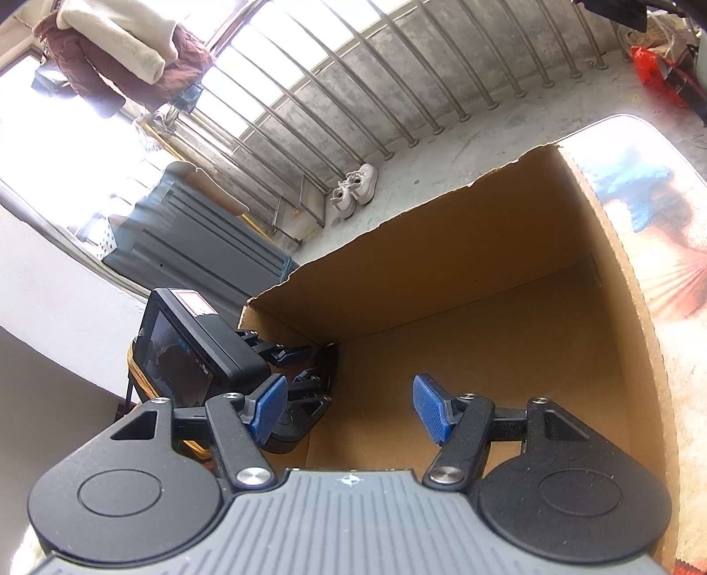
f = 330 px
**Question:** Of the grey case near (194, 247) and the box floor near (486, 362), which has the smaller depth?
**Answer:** the box floor

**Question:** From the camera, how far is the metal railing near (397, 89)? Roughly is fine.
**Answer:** 1179 mm

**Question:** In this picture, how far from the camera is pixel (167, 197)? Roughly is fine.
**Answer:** 994 mm

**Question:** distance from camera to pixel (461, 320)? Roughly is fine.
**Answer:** 261 mm

